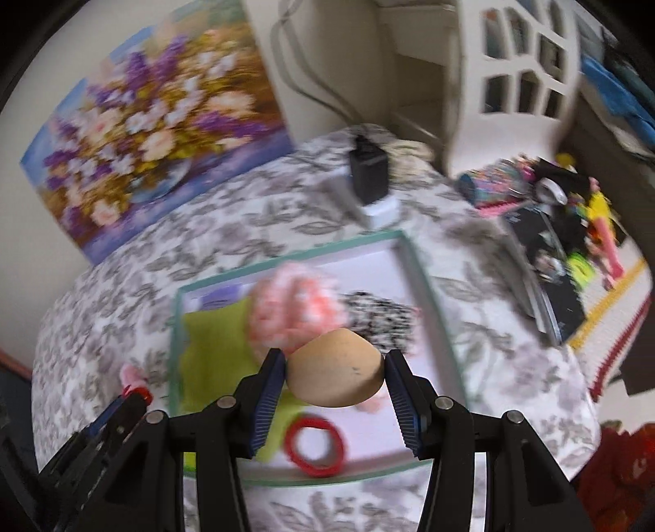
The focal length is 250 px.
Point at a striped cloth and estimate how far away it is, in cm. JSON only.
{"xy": [295, 311], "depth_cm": 18.4}
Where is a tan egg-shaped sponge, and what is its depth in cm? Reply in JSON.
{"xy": [336, 370], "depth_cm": 10.6}
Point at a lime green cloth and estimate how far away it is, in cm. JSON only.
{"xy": [213, 348], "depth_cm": 19.4}
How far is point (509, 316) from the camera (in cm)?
22.6
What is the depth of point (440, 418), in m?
0.071
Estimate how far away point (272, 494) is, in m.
0.180
